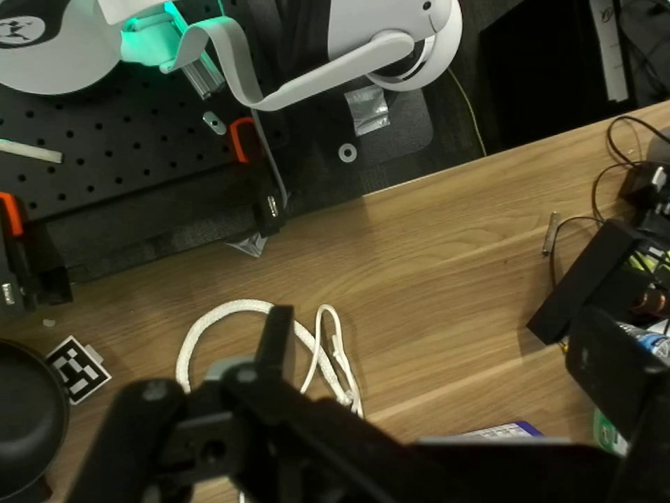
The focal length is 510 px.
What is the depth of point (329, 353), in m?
0.67
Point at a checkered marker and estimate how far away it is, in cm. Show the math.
Location: (72, 358)
Opposite edges: (59, 345), (94, 391)
Apparent size = √((94 − 59)² + (391 − 345)²) = 58 px
Actual size ≈ 6.7 cm
Depth = focal length × actual size ÷ apparent size = 510 × 6.7 ÷ 58 = 58.9 cm
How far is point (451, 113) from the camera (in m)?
1.50
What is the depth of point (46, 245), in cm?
47.2
